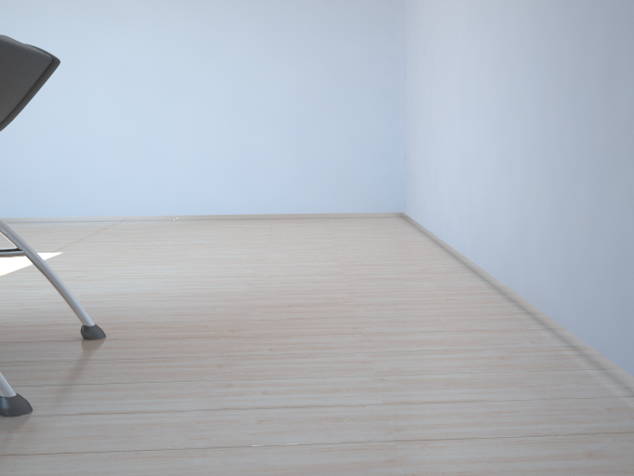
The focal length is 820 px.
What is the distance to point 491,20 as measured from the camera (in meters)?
3.57

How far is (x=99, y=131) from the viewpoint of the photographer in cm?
676

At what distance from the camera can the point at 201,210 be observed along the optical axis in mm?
6845

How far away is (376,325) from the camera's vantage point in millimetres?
2884

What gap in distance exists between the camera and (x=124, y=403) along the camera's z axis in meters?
2.09

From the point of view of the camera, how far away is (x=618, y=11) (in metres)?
2.12

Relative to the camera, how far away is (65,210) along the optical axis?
6830 millimetres

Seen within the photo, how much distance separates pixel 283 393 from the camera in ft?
7.00

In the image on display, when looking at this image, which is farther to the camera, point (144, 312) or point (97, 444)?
point (144, 312)

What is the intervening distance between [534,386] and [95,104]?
17.6ft

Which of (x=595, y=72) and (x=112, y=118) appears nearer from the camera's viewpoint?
(x=595, y=72)

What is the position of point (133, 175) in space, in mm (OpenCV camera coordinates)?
(-1485, -510, 6805)

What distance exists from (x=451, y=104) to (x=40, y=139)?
3679 mm

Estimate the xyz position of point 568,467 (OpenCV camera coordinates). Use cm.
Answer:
(50, 46, 161)

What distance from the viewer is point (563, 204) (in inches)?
102

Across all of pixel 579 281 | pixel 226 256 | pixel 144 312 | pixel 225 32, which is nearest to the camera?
pixel 579 281

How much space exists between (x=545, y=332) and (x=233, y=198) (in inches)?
173

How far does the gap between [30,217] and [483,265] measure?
4.34 metres

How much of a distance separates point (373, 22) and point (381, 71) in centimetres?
39

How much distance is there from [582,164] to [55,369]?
1654mm

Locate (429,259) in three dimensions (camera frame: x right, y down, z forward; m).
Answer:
(0.61, 0.12, 4.43)

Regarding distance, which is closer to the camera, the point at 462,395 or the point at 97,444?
the point at 97,444

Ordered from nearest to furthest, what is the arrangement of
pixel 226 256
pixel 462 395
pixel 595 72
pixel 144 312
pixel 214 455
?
1. pixel 214 455
2. pixel 462 395
3. pixel 595 72
4. pixel 144 312
5. pixel 226 256
